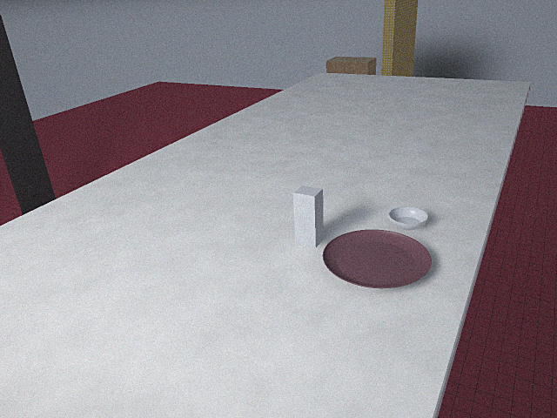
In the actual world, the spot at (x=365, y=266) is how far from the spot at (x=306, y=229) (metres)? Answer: 0.115 m.
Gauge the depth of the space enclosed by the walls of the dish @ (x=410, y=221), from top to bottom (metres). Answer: 0.016 m.
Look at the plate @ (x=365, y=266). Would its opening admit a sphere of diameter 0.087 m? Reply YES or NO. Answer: YES.
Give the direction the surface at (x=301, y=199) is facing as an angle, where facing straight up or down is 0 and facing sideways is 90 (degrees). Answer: 89°.
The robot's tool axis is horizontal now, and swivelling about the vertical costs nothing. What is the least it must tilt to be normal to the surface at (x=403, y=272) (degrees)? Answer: 90°.
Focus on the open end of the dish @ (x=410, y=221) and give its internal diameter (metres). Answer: 0.065 m.
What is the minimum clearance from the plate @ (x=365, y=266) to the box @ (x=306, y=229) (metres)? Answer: 0.022 m.
